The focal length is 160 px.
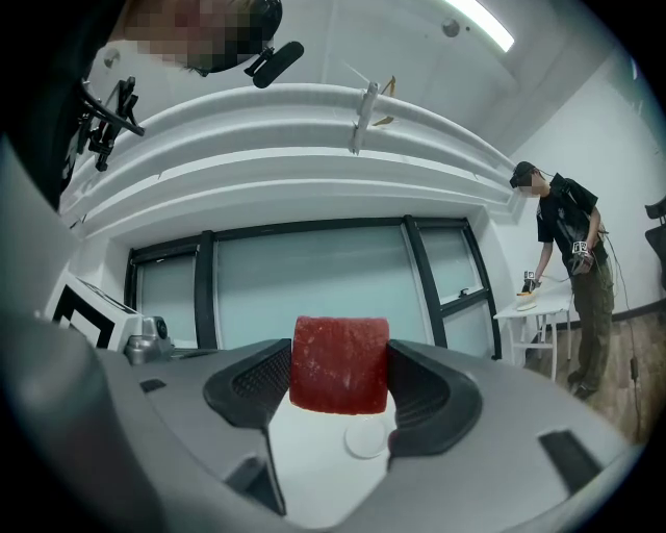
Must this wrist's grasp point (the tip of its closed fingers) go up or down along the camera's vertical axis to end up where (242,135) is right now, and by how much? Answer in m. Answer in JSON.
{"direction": "up", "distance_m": 0.708}

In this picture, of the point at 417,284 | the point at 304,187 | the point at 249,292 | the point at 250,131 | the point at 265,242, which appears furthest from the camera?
the point at 417,284

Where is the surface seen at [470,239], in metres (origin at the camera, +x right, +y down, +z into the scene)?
(1.504, -0.307, 1.447)

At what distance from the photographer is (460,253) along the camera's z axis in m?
1.44

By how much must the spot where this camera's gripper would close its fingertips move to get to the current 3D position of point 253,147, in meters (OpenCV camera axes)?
(-0.430, -0.682, 0.547)

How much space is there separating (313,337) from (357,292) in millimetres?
1066

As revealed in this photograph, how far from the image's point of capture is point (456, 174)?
1.10 meters

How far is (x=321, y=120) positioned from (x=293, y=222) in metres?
0.69

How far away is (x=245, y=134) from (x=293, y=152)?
30.6 cm

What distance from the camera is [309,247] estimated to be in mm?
1156

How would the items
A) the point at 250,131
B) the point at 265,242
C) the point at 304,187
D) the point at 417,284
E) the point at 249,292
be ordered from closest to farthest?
the point at 250,131
the point at 304,187
the point at 249,292
the point at 265,242
the point at 417,284

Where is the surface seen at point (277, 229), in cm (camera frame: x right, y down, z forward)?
(-43.3, -27.5, 109.1)

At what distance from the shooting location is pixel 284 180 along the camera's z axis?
905 millimetres

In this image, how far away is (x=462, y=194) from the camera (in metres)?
1.24

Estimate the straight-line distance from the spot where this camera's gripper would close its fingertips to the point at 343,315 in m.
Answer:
1.01

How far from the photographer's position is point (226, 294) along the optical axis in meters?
0.95

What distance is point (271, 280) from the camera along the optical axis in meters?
1.04

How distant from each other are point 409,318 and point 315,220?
41.57 inches

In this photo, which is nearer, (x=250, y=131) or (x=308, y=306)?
(x=250, y=131)

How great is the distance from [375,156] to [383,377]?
1.19m

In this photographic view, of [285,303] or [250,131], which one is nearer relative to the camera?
[250,131]

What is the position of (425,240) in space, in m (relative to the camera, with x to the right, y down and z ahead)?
(0.833, -0.248, 1.368)

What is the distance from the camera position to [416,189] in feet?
3.54

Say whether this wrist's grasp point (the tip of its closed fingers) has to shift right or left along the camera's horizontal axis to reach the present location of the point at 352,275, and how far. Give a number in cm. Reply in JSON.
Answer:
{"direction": "right", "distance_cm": 12.1}

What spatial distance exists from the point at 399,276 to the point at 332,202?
773 millimetres

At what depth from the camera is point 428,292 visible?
115.3 cm
